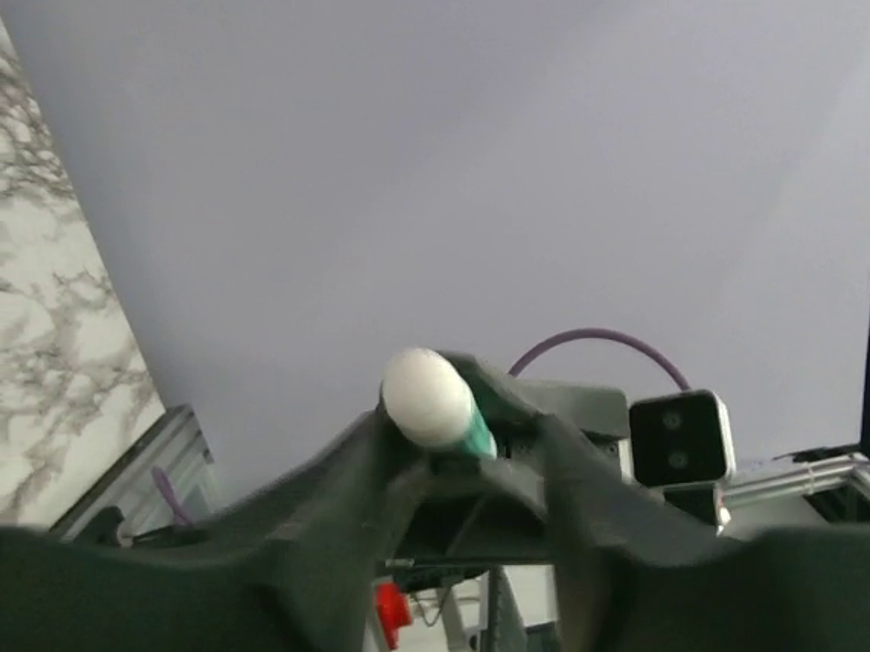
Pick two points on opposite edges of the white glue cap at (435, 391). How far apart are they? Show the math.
Actual span ≈ 1.7 cm
Edges: (396, 423), (458, 373)
Apparent span = √((458 − 396)² + (423 − 373)²) = 80 px
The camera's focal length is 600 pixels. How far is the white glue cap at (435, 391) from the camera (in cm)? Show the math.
Depth = focal length × actual span / apparent span = 600 × 1.7 / 80 = 12.8 cm
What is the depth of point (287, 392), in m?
0.80
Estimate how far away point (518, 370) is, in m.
0.82
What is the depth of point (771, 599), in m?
0.04
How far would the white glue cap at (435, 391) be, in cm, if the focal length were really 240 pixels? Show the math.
Depth = focal length × actual span / apparent span = 240 × 1.7 / 80 = 5.1 cm
